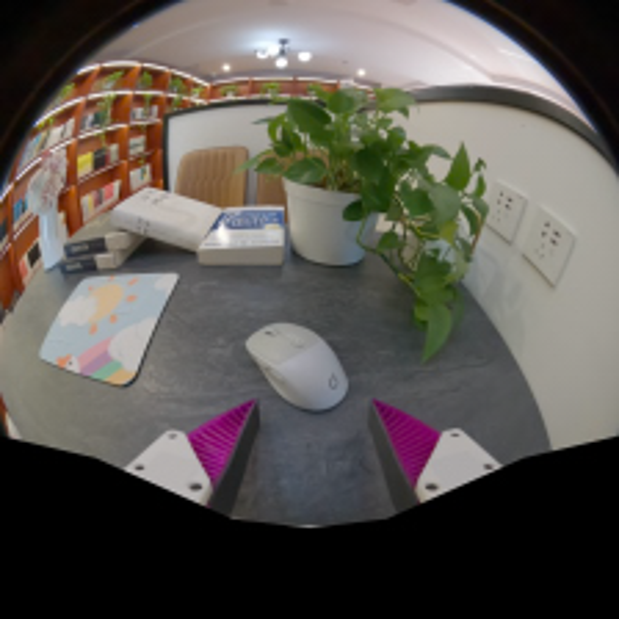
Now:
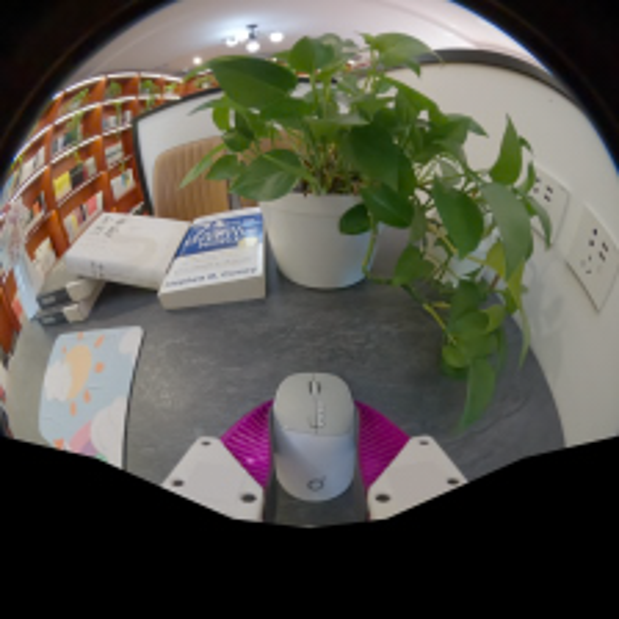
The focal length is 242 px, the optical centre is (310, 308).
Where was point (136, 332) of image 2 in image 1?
[173, 276]
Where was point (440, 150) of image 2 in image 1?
[410, 166]
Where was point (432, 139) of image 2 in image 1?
[406, 160]
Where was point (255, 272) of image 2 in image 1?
[278, 243]
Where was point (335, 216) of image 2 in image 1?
[341, 207]
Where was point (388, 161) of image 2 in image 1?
[375, 170]
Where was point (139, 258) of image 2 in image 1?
[182, 223]
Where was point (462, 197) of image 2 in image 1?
[420, 193]
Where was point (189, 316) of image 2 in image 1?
[220, 270]
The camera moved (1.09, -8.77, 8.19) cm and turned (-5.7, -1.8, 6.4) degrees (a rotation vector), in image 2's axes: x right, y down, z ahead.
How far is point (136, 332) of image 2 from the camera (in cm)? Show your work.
Same point in image 1: (173, 276)
Lens distortion: too large to triangulate
Estimated depth ~ 24.4 cm
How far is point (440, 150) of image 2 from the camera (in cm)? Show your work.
Same point in image 1: (410, 166)
Lens distortion: too large to triangulate
Estimated depth ~ 12.2 cm
